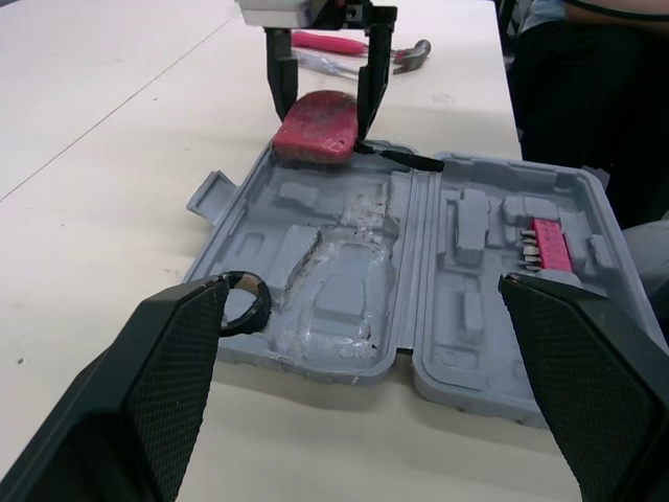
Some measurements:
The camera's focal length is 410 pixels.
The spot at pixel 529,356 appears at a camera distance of 9.0 cm.
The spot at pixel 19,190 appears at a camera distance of 32.2 cm.
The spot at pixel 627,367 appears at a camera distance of 6.1 cm.
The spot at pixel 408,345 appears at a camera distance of 20.0 cm.
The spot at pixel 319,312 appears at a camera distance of 23.2 cm.
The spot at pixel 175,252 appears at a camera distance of 27.0 cm.
